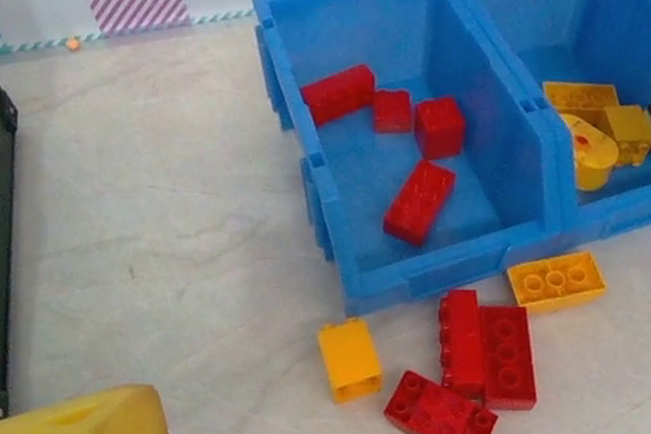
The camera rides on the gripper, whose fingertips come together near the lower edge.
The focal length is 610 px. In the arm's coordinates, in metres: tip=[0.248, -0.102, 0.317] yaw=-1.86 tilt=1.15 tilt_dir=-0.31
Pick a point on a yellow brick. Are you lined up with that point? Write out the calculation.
Yellow brick: pixel (351, 361)
Going straight down, the gripper lands: below the image
Offset right in the image ≈ -0.022 m
Offset up in the image ≈ 0.123 m
Image right, in the arm's axes = (cos(yaw), sin(yaw)) = (cos(-1.86), sin(-1.86)) = (-0.285, -0.958)
Image up, in the arm's axes = (-sin(yaw), cos(yaw)) = (0.958, -0.285)
Move = offset right · image right + offset up · image up = -0.022 · (-0.285, -0.958) + 0.123 · (0.958, -0.285) = (0.124, -0.014) m
New position = tip + move = (0.248, -0.102) + (0.124, -0.014) = (0.372, -0.116) m
Distance to move = √(0.124² + (-0.014)²) = 0.125 m
Lined up (within 0.02 m)? 0.125 ≥ 0.02, so no
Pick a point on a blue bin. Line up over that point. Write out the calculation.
Blue bin: pixel (482, 28)
Going straight down, the gripper lands: below the image
Offset right in the image ≈ 0.064 m
Offset up in the image ≈ 0.342 m
Image right, in the arm's axes = (cos(yaw), sin(yaw)) = (cos(-1.86), sin(-1.86)) = (-0.285, -0.958)
Image up, in the arm's axes = (-sin(yaw), cos(yaw)) = (0.958, -0.285)
Move = offset right · image right + offset up · image up = 0.064 · (-0.285, -0.958) + 0.342 · (0.958, -0.285) = (0.309, -0.159) m
New position = tip + move = (0.248, -0.102) + (0.309, -0.159) = (0.557, -0.261) m
Distance to move = √(0.309² + (-0.159)²) = 0.348 m
Lined up to begin with (within 0.02 m)? 0.348 ≥ 0.02, so no
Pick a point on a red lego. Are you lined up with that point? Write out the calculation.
Red lego: pixel (431, 413)
Going straight down, the gripper lands: below the image
Offset right in the image ≈ 0.028 m
Offset up in the image ≈ 0.097 m
Image right, in the arm's axes = (cos(yaw), sin(yaw)) = (cos(-1.86), sin(-1.86)) = (-0.285, -0.958)
Image up, in the arm's axes = (-sin(yaw), cos(yaw)) = (0.958, -0.285)
Move = offset right · image right + offset up · image up = 0.028 · (-0.285, -0.958) + 0.097 · (0.958, -0.285) = (0.085, -0.054) m
New position = tip + move = (0.248, -0.102) + (0.085, -0.054) = (0.333, -0.156) m
Distance to move = √(0.085² + (-0.054)²) = 0.101 m
Lined up (within 0.02 m)? 0.101 ≥ 0.02, so no
